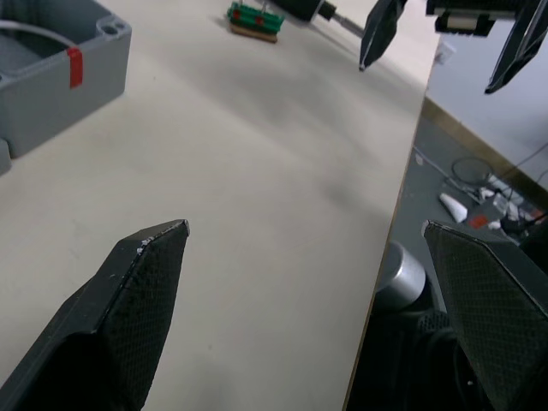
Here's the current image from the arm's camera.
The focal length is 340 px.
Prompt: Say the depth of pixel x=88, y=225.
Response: About 5.7 inches from the camera.

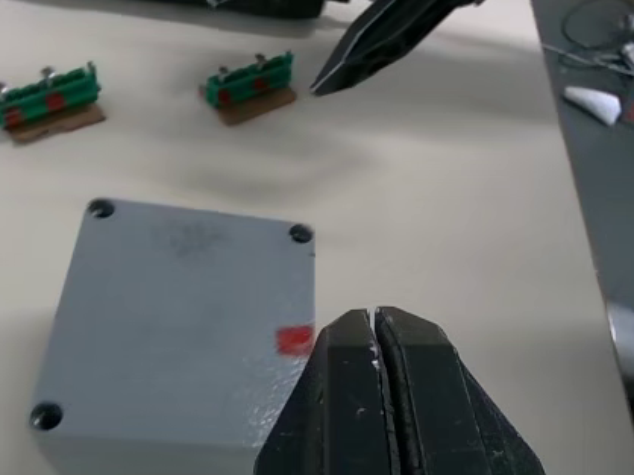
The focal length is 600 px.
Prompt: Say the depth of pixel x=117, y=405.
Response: About 5.9 inches from the camera.

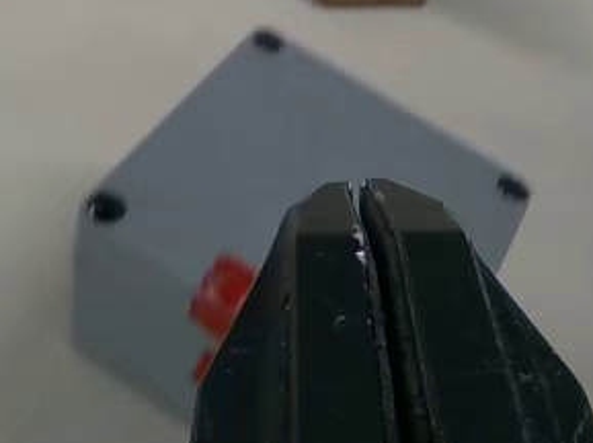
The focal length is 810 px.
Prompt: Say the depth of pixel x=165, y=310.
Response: About 6.3 inches from the camera.

